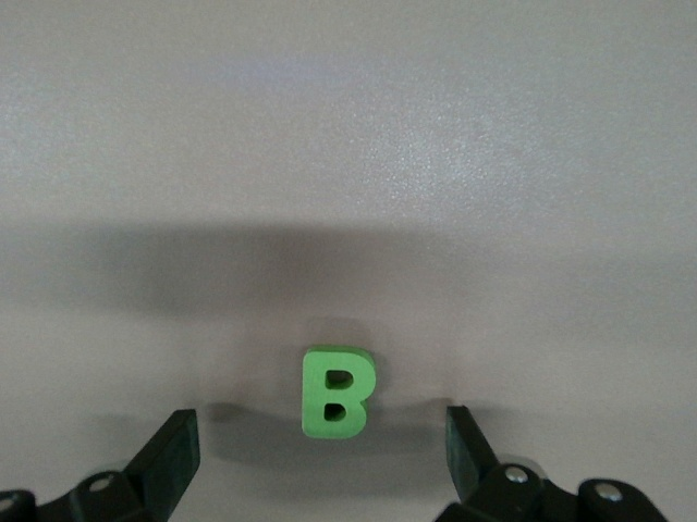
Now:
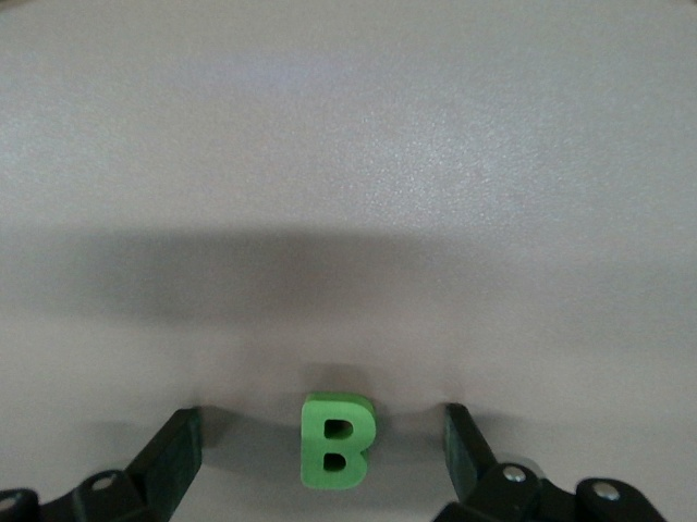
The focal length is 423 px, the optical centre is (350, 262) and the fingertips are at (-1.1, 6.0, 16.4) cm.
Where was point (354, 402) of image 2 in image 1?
[355, 353]
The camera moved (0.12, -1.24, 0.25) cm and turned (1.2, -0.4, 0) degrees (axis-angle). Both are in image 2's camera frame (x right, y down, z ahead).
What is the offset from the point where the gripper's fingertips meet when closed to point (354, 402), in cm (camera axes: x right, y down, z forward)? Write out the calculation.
In image 1: (355, 353)
Lens distortion: small
Without the rotation = (355, 353) rotated by (-1.2, 0.4, 0) degrees = (358, 362)
Parallax in y = 362 - 402 = -40 px
Pixels from centre = 362 - 262 = 100 px
Depth = (focal length · move down - pixels from centre · move ahead) / parallax = (423 · (-1.24) - 100 · 0.25) / (-40) = (-524.52 - 25) / (-40) = -549.52 / (-40) = 13.7 cm
Right of the camera = (x - centre x) · depth / focal length = (354 - 350) · 13.7 / 423 = 0.1 cm
Down from the camera = (y - centre y) · depth / focal length = (402 - 262) · 13.7 / 423 = 4.5 cm
From the fingertips = (right, down, depth) - fingertips = (0.1, 4.5, 13.7) - (-1.1, 6.0, 16.4) = (1.2, -1.5, -2.7) cm
Would closing now pinch that exact spot? maybe
